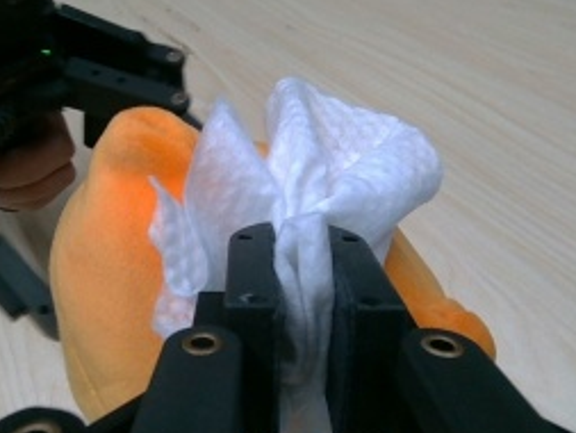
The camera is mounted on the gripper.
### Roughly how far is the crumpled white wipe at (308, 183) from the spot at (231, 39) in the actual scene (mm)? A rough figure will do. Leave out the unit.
331

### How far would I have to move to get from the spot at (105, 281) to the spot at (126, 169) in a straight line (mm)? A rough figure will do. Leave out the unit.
28

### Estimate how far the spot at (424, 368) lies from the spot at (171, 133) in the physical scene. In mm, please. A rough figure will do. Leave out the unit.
93

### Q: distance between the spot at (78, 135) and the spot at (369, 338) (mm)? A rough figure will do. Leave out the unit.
313

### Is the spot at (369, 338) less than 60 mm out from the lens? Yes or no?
No

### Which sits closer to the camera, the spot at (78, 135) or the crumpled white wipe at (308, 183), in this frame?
crumpled white wipe at (308, 183)

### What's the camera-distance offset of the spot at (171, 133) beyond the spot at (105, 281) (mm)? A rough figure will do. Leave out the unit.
22

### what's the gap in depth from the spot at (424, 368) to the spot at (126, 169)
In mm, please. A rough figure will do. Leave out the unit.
55

